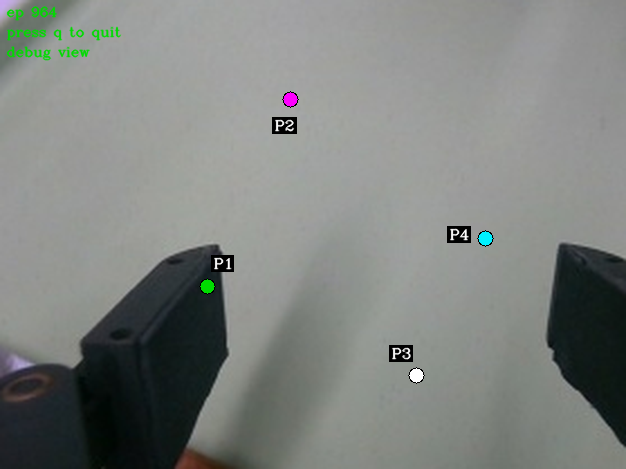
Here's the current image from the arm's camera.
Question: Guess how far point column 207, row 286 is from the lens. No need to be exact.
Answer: I'd say 9 centimetres.

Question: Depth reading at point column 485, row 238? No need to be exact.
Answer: The depth is 18 centimetres.

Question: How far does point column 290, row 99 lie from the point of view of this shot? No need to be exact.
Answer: About 19 centimetres from the camera.

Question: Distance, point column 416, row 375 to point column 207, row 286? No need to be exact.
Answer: Approximately 10 centimetres.

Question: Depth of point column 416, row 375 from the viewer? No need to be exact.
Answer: Point column 416, row 375 sits about 16 centimetres away.

